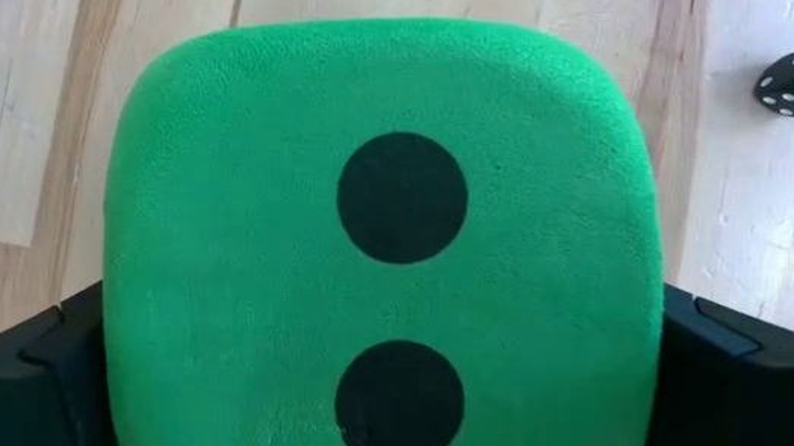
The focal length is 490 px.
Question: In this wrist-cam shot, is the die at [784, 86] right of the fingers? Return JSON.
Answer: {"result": true}

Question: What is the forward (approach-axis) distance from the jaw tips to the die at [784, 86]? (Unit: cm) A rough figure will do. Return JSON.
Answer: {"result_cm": 4}

